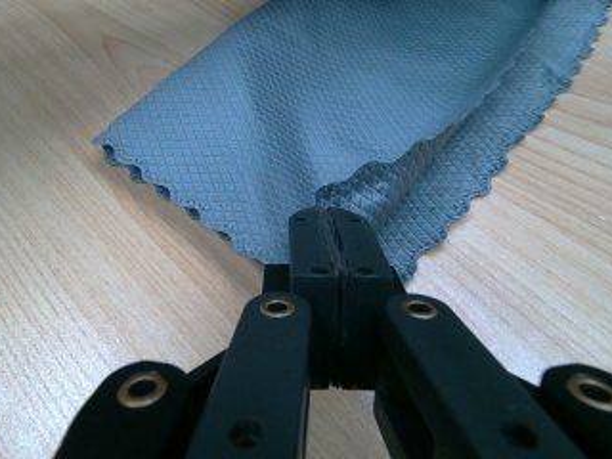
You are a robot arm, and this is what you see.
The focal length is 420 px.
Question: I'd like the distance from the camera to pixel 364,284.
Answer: approximately 7.4 cm

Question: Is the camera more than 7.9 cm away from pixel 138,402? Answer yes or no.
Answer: no

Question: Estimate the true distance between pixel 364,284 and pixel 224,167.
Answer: approximately 6.3 cm

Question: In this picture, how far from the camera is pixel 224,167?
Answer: approximately 11.9 cm

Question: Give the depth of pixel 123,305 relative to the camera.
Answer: approximately 11.8 cm

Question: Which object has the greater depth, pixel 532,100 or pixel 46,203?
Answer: pixel 532,100

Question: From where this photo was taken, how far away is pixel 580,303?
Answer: approximately 11.9 cm

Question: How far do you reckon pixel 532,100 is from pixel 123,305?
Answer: approximately 16.3 cm

